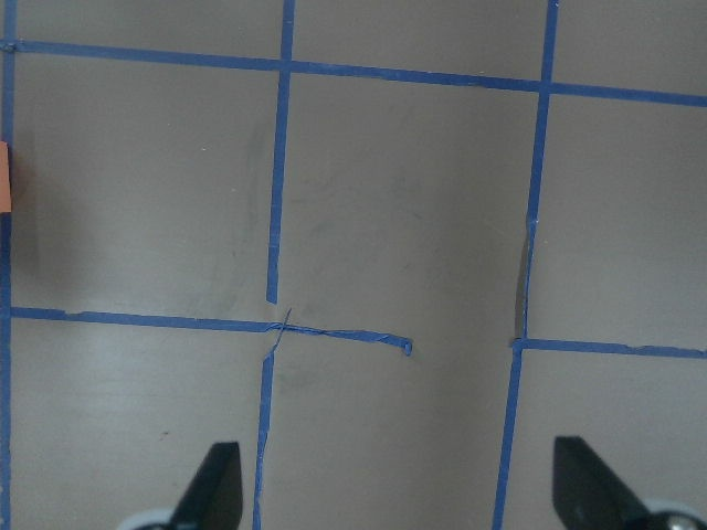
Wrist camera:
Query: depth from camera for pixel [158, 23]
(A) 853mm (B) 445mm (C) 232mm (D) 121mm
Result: B
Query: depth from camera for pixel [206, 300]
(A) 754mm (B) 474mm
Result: B
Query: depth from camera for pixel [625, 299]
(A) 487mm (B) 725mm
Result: A
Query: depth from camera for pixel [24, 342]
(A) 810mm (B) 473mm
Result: B
